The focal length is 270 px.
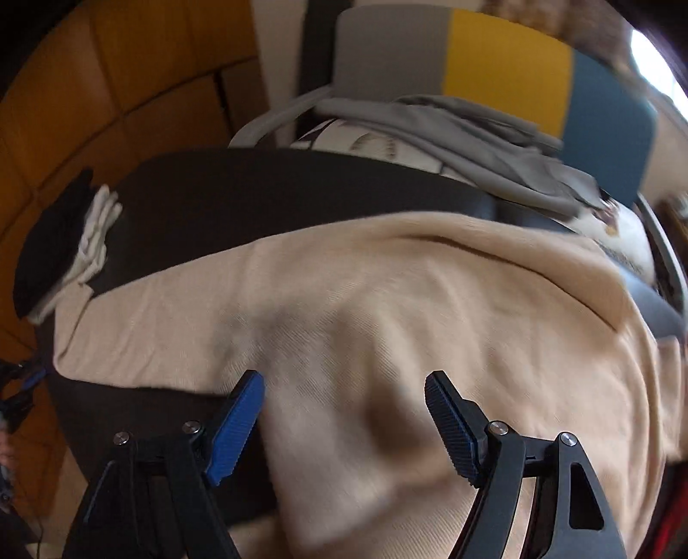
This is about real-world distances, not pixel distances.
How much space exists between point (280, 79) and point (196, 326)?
1.351 metres

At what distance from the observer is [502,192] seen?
437 mm

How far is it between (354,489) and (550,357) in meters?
0.169

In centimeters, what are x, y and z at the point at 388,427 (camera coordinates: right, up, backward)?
(2.6, -7.2, -13.8)

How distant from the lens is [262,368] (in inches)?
6.49

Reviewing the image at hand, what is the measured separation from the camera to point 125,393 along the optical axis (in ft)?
0.560

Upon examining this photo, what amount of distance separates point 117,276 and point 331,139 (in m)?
0.541

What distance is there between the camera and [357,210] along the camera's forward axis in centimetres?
27.8

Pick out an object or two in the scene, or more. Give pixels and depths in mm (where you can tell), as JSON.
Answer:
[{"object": "dark table", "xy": [241, 189], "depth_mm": 323}, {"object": "chair", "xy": [508, 65]}]

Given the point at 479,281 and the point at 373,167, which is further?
the point at 373,167

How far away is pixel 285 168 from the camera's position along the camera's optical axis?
13.45 inches

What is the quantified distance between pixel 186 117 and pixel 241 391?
109.5 cm

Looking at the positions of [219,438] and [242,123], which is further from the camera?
[242,123]

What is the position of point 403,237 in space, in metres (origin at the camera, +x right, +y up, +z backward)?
(0.051, 0.055, -0.217)

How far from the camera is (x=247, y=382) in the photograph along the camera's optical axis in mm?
100

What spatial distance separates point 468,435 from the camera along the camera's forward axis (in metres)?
0.071

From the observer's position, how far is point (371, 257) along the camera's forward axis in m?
0.210

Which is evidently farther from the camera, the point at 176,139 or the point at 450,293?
the point at 176,139
